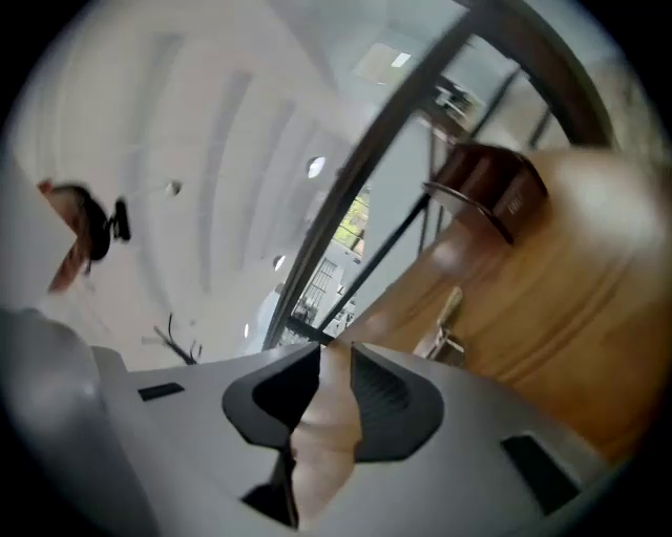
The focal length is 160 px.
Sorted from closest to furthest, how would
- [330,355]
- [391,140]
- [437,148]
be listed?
1. [391,140]
2. [330,355]
3. [437,148]

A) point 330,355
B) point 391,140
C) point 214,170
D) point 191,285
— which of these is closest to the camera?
point 391,140

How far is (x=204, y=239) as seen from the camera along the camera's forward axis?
10.364ft

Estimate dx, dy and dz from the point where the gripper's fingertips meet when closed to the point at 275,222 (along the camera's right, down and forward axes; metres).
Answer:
(-2.253, -1.649, 5.509)

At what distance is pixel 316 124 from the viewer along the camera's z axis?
3.880 m

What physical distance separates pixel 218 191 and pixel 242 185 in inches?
25.35

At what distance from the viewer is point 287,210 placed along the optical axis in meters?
5.768

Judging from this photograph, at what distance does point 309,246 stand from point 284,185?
5154mm

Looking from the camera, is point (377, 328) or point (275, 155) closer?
point (377, 328)

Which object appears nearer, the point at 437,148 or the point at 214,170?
the point at 437,148

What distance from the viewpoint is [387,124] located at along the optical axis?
30.7 cm

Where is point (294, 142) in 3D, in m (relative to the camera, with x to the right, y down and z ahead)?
(-1.179, -3.517, 3.766)

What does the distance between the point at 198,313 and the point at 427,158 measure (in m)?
6.325

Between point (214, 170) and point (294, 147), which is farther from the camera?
point (294, 147)

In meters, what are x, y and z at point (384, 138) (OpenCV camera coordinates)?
(0.123, -0.319, 0.328)

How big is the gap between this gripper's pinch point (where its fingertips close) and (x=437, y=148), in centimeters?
217.5

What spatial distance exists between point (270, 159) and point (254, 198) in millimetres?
1152

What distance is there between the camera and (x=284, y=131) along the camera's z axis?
10.488 feet

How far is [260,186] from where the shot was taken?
3.880m

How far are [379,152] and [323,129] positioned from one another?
230.21 inches

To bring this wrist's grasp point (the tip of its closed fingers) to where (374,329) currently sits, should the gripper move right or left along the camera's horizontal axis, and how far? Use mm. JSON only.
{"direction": "right", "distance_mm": 128}

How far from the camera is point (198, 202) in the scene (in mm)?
2511

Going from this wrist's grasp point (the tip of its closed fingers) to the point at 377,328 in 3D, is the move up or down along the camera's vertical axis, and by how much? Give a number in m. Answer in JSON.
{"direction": "down", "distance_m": 0.141}

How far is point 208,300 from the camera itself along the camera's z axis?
4.270 meters

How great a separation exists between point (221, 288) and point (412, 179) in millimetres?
5991

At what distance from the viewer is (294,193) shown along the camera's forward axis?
18.050 feet

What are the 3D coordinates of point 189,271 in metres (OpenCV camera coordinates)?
(-3.621, 0.143, 3.094)
